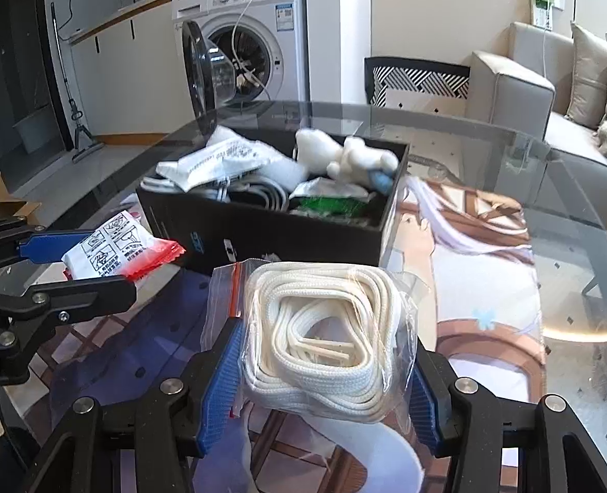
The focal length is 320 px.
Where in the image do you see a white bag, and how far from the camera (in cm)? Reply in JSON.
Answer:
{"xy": [225, 158], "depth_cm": 21.3}

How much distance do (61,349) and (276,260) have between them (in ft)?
0.624

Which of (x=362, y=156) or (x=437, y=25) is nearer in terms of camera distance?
(x=362, y=156)

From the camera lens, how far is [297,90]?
43.82 inches

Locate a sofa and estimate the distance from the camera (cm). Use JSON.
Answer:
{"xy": [511, 86], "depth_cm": 63.6}

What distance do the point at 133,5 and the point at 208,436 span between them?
6.303 ft

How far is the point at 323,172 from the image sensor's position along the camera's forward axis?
0.249 m

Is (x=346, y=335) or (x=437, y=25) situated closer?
(x=346, y=335)

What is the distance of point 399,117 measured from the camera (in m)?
0.528

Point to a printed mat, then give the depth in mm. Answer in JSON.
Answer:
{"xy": [468, 282], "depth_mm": 215}

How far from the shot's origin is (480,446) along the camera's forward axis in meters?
0.050

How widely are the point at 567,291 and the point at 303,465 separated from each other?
0.789 feet

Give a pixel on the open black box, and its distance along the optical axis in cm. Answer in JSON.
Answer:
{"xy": [266, 229], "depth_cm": 18.0}

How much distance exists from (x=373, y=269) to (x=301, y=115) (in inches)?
20.63

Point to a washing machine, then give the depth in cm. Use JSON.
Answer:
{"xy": [246, 38], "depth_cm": 103.5}

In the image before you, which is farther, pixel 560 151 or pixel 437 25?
pixel 437 25

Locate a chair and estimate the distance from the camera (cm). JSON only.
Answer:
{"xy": [416, 81], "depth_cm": 137.4}

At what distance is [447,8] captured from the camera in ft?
3.522

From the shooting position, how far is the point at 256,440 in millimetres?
143

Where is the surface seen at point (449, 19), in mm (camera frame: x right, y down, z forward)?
(686, -1094, 1110)

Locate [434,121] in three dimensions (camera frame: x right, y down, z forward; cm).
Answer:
(23.5, -22.8, 50.8)

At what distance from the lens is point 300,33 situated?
0.981m

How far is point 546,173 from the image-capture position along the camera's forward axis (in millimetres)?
352
